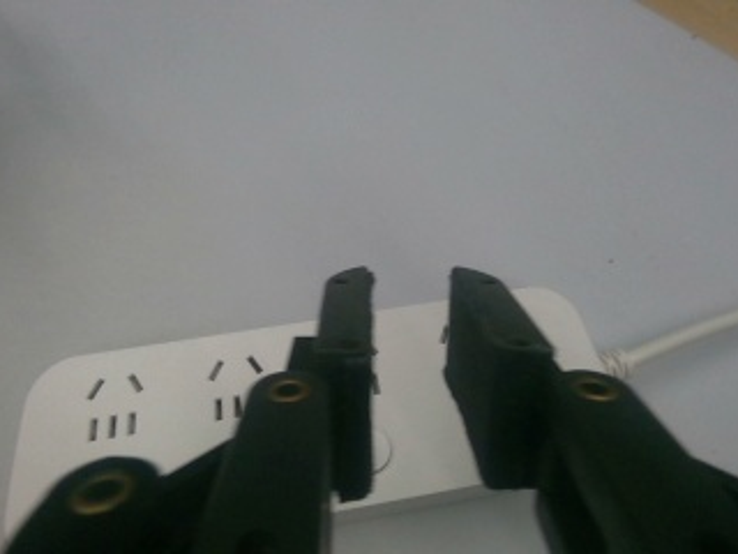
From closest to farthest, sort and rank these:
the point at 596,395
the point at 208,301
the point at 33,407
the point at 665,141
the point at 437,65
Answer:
the point at 596,395, the point at 33,407, the point at 208,301, the point at 665,141, the point at 437,65

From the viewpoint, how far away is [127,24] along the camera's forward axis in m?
0.323

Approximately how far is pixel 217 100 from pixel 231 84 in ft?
0.050

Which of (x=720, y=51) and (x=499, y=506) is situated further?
(x=720, y=51)

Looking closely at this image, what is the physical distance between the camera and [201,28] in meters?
0.322

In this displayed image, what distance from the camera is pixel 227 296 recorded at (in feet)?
0.738

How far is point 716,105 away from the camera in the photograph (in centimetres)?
29.6

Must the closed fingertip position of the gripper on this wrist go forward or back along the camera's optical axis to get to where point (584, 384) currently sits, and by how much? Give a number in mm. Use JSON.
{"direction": "back", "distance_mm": 39}

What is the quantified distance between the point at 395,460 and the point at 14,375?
16.3cm

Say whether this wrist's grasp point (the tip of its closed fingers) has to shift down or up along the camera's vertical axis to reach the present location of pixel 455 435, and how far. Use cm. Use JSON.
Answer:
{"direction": "down", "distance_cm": 4.4}

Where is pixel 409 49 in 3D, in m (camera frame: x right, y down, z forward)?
(0.025, -0.142, 0.313)

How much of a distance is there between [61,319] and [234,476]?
20.1cm

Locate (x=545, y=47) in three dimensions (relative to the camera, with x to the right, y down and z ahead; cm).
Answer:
(11.0, -14.4, 31.6)

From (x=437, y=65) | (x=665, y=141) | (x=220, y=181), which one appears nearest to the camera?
(x=220, y=181)

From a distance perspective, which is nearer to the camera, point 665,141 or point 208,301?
point 208,301

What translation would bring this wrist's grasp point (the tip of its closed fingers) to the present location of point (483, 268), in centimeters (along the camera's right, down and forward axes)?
(4.8, -1.2, 12.4)

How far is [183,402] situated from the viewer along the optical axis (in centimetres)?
17.0

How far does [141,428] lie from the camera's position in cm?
16.5

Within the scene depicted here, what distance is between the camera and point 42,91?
0.951ft

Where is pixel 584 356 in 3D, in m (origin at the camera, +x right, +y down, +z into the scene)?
(0.078, 0.029, 0.183)

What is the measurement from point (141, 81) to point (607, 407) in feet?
1.030

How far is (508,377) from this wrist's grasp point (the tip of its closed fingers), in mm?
39

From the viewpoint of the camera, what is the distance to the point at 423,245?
241 mm

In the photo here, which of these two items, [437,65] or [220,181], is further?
[437,65]

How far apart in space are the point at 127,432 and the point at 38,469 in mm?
29

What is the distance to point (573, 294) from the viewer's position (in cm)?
23.1

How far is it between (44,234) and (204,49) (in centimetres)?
15.2
